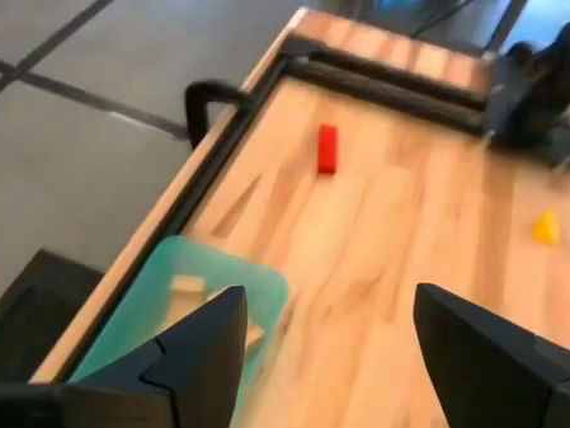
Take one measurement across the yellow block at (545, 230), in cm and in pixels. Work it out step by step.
Actual size ≈ 3.9 cm
Opposite edges: (545, 211), (545, 243)
Size in pixels = 243 - 211 = 32 px
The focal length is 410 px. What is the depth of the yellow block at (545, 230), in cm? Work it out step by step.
Depth = focal length · actual size / size in pixels = 410 · 3.9 / 32 = 50.0 cm
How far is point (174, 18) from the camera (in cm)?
214.7
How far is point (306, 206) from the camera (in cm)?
49.9
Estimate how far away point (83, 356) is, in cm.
37.0
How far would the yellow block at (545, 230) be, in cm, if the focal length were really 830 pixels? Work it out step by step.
Depth = focal length · actual size / size in pixels = 830 · 3.9 / 32 = 101.2 cm
